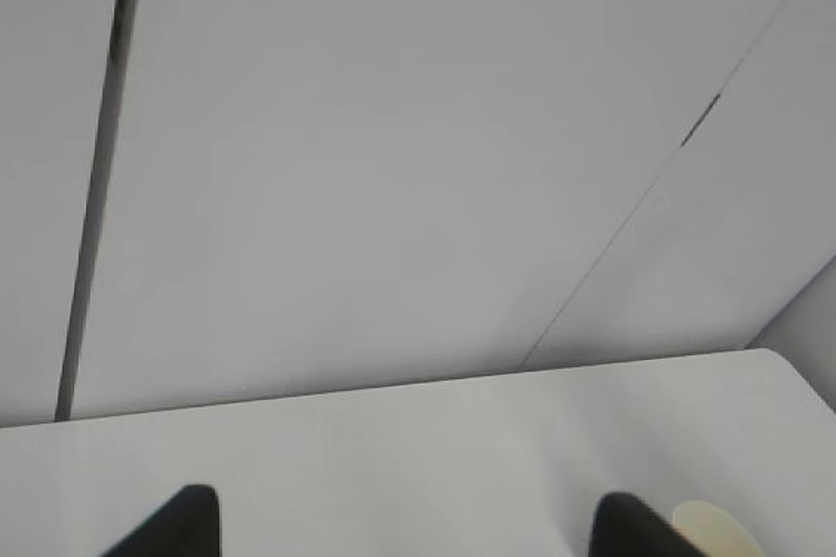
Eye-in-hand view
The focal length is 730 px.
### To get my fingers lined up with the cup, which way and how far do I move sideways? Report lengths in metres. Round it.
right by 0.22

### How much more forward travel do the fingers need to be level with the cup? Report lengths in metres. Round it.
0.31

### Vertical misalignment, gripper frame, to the cup: how much and which way? Report lengths in metres. Round it.
down by 0.24

